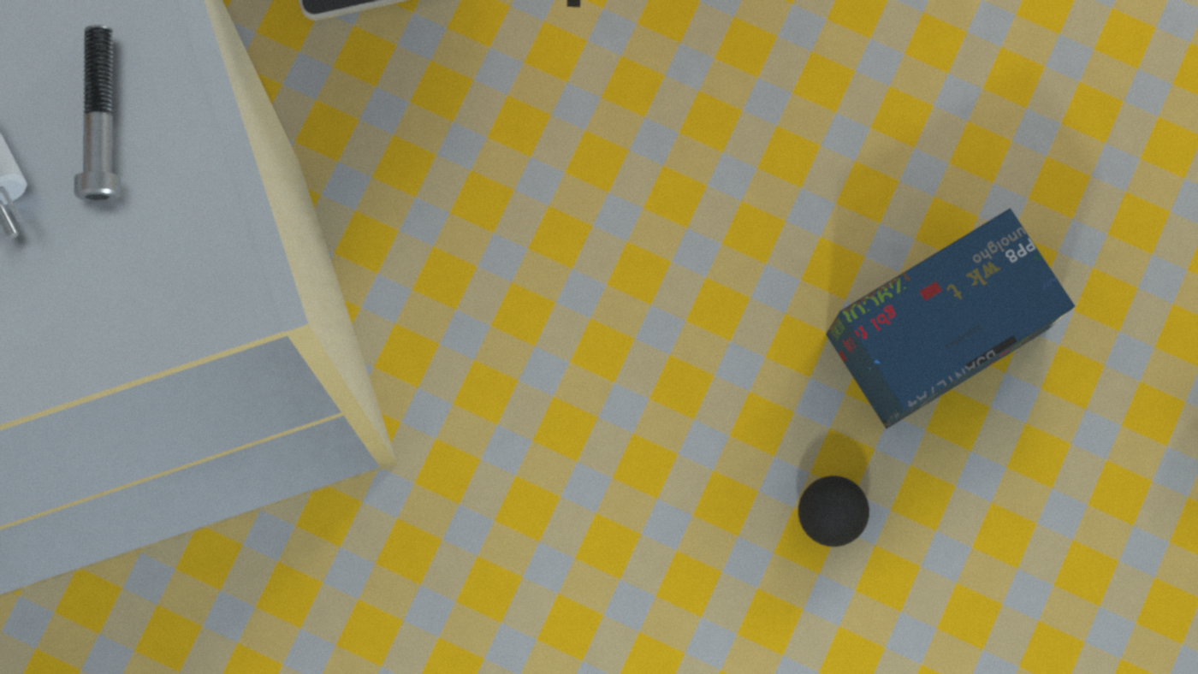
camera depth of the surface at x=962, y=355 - 126 cm
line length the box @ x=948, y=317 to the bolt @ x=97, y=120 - 57 cm
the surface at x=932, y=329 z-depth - 127 cm
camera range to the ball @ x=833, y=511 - 128 cm
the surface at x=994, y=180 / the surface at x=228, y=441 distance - 53 cm
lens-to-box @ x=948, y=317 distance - 127 cm
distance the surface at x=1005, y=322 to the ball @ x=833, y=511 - 15 cm
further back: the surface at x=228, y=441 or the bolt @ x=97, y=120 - the surface at x=228, y=441
